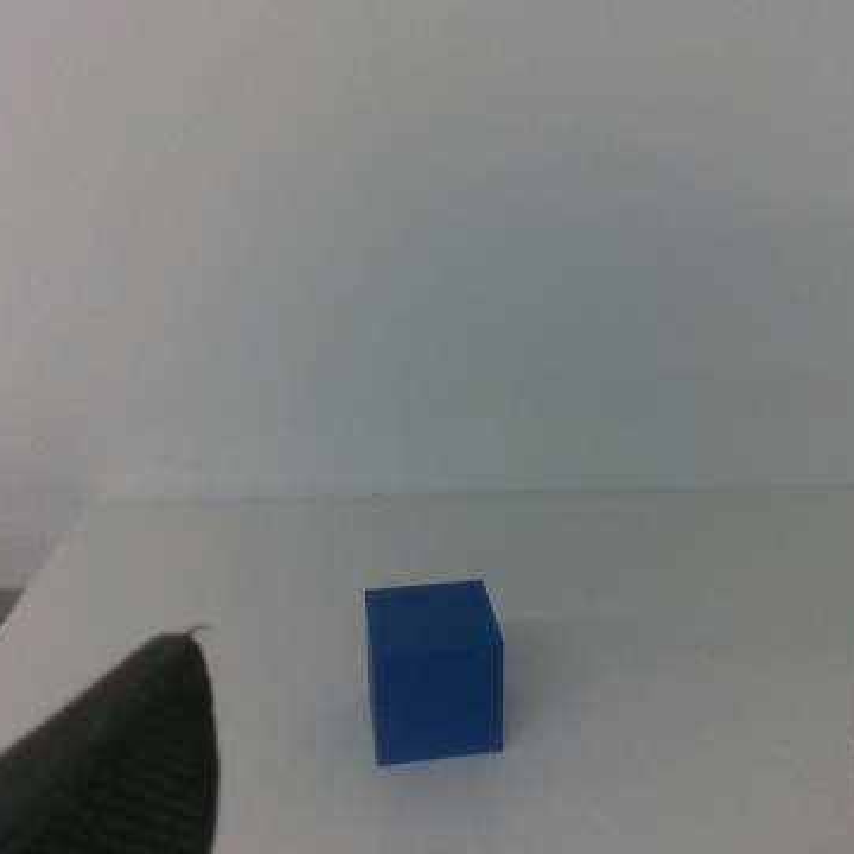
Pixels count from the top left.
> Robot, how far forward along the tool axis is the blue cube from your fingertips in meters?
0.248 m
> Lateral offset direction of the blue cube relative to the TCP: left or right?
left
